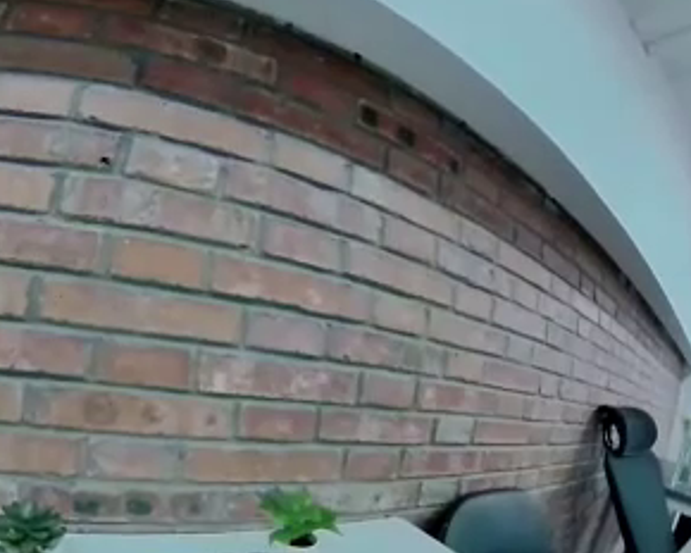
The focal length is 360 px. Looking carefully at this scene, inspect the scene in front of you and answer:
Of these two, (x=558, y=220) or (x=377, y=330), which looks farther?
(x=558, y=220)

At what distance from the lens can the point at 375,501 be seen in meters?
0.51

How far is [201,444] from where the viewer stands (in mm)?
363

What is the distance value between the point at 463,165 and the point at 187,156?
0.49 metres

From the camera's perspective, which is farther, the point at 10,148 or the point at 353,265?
the point at 353,265

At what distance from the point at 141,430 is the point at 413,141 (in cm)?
59.0

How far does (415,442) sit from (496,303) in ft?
1.04

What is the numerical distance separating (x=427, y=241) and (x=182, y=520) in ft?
1.80

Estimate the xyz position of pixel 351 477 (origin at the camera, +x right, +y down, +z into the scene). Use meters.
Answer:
(0.022, 0.293, 0.485)

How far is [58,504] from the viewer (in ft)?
0.83

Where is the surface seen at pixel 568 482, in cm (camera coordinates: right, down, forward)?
(72.3, 56.6, 96.2)

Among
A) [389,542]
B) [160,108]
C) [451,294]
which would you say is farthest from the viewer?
[451,294]

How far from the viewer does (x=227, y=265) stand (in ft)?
1.36

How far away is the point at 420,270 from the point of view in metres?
0.60

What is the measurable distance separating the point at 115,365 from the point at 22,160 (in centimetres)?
25.3

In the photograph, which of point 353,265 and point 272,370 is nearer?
point 272,370

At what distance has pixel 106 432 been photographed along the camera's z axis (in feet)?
0.99

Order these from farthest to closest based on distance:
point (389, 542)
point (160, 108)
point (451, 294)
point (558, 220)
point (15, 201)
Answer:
1. point (558, 220)
2. point (451, 294)
3. point (389, 542)
4. point (160, 108)
5. point (15, 201)

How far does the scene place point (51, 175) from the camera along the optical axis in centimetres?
31.2

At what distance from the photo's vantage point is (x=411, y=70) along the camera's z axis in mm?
537

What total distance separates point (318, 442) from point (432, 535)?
0.32 metres

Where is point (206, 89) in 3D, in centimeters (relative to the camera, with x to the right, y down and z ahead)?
(-15.8, -24.3, 42.9)

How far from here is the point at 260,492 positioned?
398 mm
